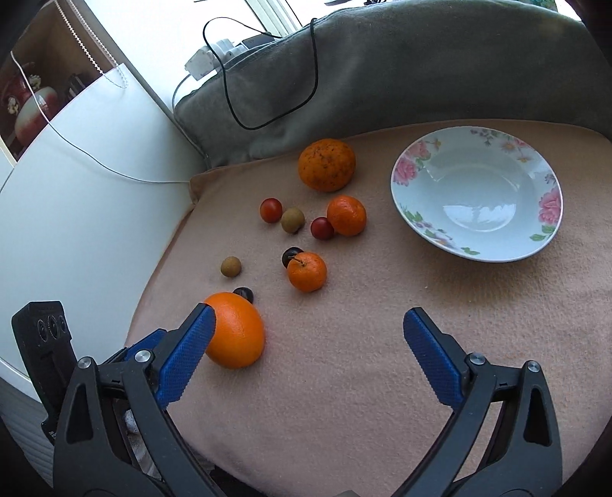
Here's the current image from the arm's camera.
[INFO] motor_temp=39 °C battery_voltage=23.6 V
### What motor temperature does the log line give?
39 °C

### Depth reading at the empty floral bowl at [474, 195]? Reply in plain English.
About 0.188 m.

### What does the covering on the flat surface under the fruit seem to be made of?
It seems to be made of a soft, light brown fabric.

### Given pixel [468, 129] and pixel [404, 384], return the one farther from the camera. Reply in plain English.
I think pixel [468, 129].

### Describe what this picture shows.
A two-fingered gripper with blue pads reaches over a light brown cloth holding orange fruits, small red, brownish and dark round items, and an empty white dish with pink flowers, with a grey padded shape behind.

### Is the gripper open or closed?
It is open.

